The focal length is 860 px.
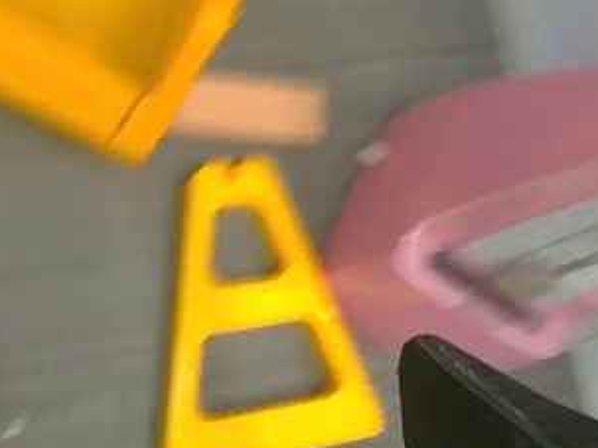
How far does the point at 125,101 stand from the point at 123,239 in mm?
63

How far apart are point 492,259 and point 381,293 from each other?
0.050 meters

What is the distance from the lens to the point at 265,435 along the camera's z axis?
0.349m

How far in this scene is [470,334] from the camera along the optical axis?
1.164ft

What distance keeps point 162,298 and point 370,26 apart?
0.172 meters

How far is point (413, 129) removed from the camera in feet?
1.281

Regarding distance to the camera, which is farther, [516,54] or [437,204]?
[516,54]

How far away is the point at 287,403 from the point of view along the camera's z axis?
358 millimetres

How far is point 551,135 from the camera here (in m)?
0.301

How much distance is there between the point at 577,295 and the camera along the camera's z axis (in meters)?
0.321

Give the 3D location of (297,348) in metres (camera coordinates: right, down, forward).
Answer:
(-0.002, 0.054, 0.376)

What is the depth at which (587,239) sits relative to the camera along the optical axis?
0.968ft

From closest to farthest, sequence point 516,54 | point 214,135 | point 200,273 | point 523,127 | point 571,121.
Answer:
point 571,121 < point 523,127 < point 200,273 < point 214,135 < point 516,54

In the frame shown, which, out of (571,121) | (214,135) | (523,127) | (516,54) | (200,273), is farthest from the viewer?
(516,54)

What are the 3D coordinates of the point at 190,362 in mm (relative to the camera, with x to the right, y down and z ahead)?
(-44, 56, 340)

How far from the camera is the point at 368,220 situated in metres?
0.370

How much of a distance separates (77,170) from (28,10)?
72mm

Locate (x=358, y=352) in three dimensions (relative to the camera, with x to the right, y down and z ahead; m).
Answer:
(0.025, 0.058, 0.390)

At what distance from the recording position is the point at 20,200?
13.39 inches

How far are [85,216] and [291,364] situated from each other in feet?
0.359

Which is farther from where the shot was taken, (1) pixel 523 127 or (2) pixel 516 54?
(2) pixel 516 54

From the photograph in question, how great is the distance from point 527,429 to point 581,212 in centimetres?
19.6

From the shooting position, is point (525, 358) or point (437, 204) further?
point (525, 358)
